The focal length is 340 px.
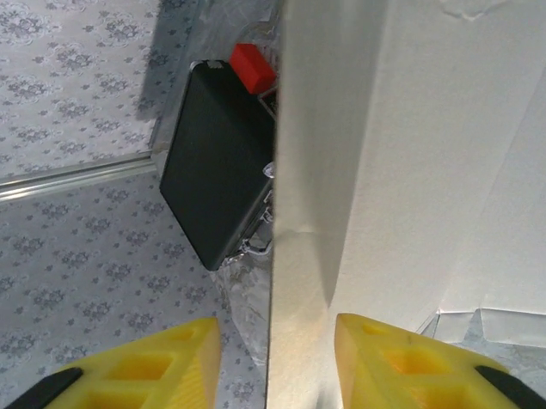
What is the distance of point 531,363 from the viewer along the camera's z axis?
0.976 feet

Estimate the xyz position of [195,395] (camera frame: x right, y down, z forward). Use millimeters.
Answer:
(-16, 40, 69)

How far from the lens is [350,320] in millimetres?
85

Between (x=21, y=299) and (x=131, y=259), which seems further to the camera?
(x=131, y=259)

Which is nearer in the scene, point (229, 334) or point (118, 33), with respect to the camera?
point (118, 33)

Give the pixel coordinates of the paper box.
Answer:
(411, 153)

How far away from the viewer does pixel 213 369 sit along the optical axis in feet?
0.285

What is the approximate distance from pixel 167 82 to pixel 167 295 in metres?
0.448

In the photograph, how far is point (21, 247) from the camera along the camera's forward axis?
2.150 feet

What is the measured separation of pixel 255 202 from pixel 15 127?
45.7 cm

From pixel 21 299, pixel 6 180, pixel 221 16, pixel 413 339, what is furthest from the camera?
pixel 6 180

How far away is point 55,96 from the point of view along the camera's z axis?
0.557m

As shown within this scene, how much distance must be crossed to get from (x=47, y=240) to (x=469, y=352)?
79.3cm

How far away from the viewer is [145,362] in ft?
0.236

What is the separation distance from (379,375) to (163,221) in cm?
80.4

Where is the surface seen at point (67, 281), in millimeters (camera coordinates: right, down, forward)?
(-409, 153, 664)

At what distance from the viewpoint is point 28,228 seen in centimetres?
67.5

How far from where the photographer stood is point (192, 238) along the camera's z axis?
1.992 feet
